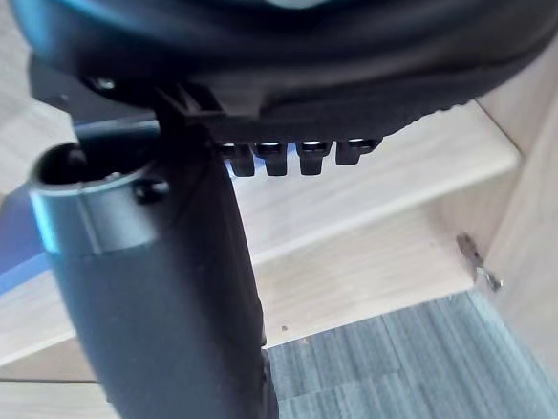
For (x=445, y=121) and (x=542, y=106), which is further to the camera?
(x=445, y=121)

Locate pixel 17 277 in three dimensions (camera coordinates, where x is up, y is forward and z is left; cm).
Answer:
(-10.9, 46.2, 41.6)

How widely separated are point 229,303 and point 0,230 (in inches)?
27.97

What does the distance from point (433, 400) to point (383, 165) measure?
0.527 meters

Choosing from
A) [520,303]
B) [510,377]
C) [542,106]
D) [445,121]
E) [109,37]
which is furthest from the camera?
[510,377]

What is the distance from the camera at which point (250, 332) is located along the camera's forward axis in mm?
72

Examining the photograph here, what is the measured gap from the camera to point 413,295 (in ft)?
1.955

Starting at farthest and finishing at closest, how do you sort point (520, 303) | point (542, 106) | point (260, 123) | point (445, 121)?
point (520, 303) → point (445, 121) → point (542, 106) → point (260, 123)

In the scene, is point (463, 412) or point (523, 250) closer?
point (523, 250)

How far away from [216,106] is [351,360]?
27.84 inches

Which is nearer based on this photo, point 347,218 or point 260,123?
point 260,123

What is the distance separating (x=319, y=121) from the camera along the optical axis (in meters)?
0.066

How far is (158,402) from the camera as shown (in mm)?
63

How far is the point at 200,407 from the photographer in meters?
0.064

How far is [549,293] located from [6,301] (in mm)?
751

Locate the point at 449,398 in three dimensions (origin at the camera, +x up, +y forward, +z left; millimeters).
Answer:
(-359, 545, -324)

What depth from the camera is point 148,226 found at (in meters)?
0.049

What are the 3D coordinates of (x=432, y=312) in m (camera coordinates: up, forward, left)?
(-0.219, 0.615, -0.328)

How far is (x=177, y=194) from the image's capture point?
2.05 inches

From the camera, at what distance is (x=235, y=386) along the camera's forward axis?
0.217 feet

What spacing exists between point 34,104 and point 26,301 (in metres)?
0.318

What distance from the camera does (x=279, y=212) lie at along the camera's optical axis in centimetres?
32.0

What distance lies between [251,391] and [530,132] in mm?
217
